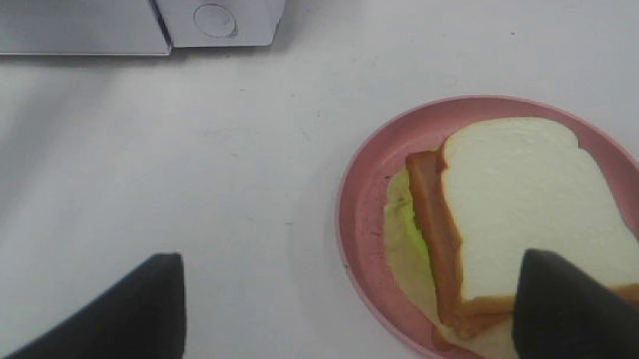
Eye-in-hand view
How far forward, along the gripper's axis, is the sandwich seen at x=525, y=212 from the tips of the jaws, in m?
0.208 metres

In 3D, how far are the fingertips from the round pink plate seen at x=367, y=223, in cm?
28.8 centimetres

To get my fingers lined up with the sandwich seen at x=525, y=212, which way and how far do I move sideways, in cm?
10.9 centimetres right

